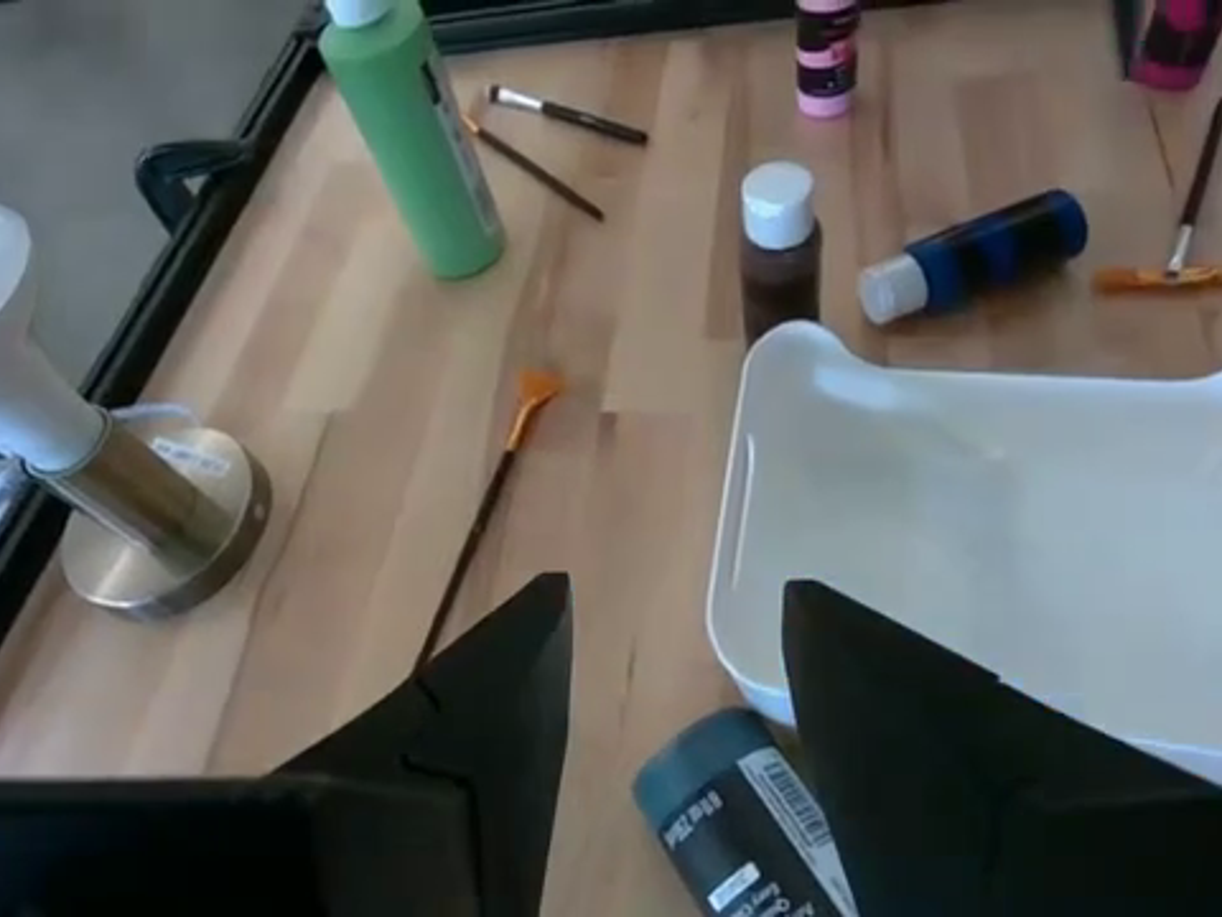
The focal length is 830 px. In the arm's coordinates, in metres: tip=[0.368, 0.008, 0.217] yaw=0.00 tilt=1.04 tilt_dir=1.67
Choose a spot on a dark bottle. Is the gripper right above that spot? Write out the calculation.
Dark bottle: at (737, 813)
Where the gripper would land: (737, 884)
Error right in the picture ~ 0.002 m
Error up in the picture ~ 0.019 m
Picture right, in the arm's axes = (cos(yaw), sin(yaw)) = (cos(0.00), sin(0.00)) = (1.000, 0.000)
Picture up, in the arm's axes = (-sin(yaw), cos(yaw)) = (0.000, 1.000)
Move = error right * picture right + error up * picture up = 0.002 * (1.000, 0.000) + 0.019 * (0.000, 1.000) = (0.002, 0.019) m
Target = tip + move = (0.368, 0.008) + (0.002, 0.019) = (0.370, 0.027) m
Distance to move = sqrt(0.002**2 + 0.019**2) = 0.019 m
Lined up (within 0.02 m)? 0.019 < 0.02, so yes
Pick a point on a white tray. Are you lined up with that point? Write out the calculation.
White tray: at (1004, 510)
Where the gripper would land: (737, 884)
Error right in the picture ~ 0.116 m
Error up in the picture ~ 0.133 m
Picture right, in the arm's axes = (cos(yaw), sin(yaw)) = (cos(0.00), sin(0.00)) = (1.000, 0.000)
Picture up, in the arm's axes = (-sin(yaw), cos(yaw)) = (0.000, 1.000)
Move = error right * picture right + error up * picture up = 0.116 * (1.000, 0.000) + 0.133 * (0.000, 1.000) = (0.116, 0.133) m
Target = tip + move = (0.368, 0.008) + (0.116, 0.133) = (0.484, 0.141) m
Distance to move = sqrt(0.116**2 + 0.133**2) = 0.176 m
Lined up (within 0.02 m)? 0.176 >= 0.02, so no
